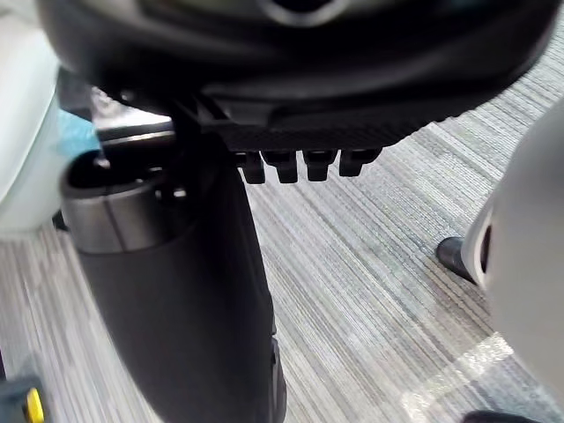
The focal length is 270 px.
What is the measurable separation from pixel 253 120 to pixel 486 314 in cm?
57.0

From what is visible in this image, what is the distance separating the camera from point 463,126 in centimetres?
53.0

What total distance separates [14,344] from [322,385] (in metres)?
1.507

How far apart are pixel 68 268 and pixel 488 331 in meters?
1.377

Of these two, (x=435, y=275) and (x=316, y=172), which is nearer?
(x=316, y=172)

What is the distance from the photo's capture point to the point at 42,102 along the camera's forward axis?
2.280 feet

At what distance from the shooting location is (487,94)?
0.159 ft

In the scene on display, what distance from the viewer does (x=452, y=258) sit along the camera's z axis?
473 millimetres

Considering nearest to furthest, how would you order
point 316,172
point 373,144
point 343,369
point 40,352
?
1. point 373,144
2. point 316,172
3. point 343,369
4. point 40,352

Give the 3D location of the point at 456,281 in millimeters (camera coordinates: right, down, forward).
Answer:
(312, 119, 487)

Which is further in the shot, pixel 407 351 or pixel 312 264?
pixel 312 264

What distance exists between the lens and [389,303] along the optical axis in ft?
1.734

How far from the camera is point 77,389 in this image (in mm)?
921

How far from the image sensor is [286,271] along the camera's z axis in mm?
641

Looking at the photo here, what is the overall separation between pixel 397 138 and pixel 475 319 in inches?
21.03

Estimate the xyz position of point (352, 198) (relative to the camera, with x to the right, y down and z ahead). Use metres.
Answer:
(0.150, -0.040, 0.602)

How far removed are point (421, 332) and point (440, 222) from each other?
0.211 metres

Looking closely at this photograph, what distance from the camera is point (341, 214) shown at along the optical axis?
607mm

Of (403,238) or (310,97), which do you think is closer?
(310,97)

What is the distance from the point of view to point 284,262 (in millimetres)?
650

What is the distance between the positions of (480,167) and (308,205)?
35.2 cm

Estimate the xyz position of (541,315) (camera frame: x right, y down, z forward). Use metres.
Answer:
(0.187, 0.073, 0.192)

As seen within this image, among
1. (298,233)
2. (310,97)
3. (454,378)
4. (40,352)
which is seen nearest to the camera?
(310,97)
